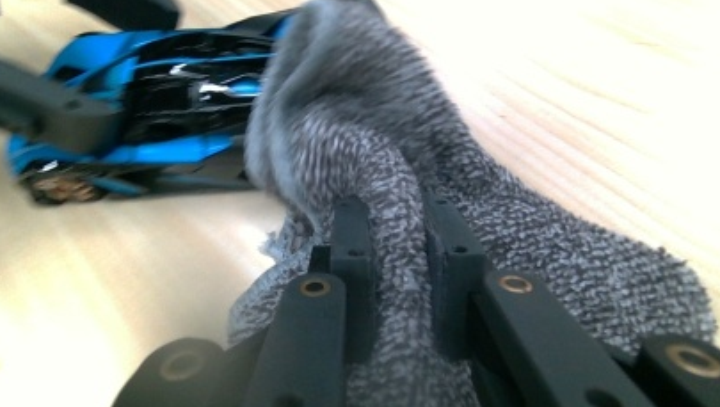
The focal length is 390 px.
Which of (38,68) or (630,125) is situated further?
(38,68)

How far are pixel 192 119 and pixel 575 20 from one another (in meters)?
0.164

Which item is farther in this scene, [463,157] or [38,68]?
[38,68]

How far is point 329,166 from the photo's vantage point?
8.8 cm

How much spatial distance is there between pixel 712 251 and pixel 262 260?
0.469 ft

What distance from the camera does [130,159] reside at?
0.126 m

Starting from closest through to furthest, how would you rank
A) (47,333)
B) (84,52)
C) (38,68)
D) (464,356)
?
(464,356)
(47,333)
(84,52)
(38,68)

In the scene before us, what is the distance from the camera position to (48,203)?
5.83 inches

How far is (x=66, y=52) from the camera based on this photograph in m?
0.150

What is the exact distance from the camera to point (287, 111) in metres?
0.089

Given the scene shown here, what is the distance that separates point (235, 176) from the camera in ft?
0.443

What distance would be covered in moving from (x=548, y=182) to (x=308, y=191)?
0.090 metres

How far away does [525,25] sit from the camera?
0.557ft

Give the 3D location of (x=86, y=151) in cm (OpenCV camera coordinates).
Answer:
(-8.6, -1.6, 12.0)

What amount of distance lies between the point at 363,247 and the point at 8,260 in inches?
5.82

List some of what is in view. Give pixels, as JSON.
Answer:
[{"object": "grey cloth", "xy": [479, 210]}]

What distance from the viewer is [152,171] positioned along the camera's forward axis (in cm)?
13.2

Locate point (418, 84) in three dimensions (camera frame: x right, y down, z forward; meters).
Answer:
(0.014, -0.028, 0.091)
